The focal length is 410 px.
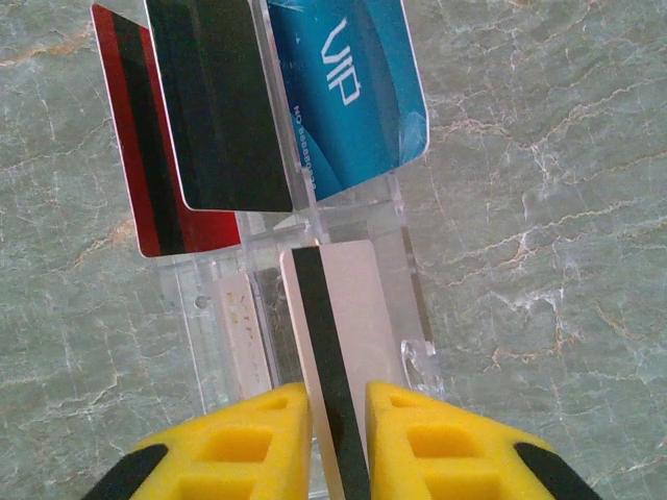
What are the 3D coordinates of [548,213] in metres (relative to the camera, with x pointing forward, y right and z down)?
(0.198, 0.103, -0.016)

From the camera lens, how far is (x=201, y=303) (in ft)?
0.660

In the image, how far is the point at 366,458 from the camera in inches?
3.69

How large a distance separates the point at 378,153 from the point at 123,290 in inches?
6.31

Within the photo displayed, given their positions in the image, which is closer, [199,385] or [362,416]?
[362,416]

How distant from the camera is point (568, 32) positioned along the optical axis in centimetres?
20.1

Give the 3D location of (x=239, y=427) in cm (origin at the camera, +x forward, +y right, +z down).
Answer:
(7.1, -1.7, 3.2)

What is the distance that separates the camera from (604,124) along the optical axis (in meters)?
0.199

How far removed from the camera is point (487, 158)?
0.200 metres

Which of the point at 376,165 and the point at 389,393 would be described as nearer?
the point at 389,393

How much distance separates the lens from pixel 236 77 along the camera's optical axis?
119 millimetres

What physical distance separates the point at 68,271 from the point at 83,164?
0.055 metres

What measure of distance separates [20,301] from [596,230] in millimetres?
289

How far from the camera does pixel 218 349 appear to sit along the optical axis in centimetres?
20.0

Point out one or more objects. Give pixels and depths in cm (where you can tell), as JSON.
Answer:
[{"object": "pale pink card", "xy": [355, 302], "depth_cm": 10.0}, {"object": "red striped card", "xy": [130, 167], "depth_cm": 12.9}, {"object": "clear slotted rack", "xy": [225, 345]}, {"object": "dark card", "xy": [213, 104], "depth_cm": 11.5}, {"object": "blue VIP card", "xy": [349, 95], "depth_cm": 10.7}]

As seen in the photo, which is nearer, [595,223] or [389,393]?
[389,393]

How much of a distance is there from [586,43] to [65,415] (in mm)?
319

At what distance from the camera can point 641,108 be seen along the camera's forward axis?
0.651 feet
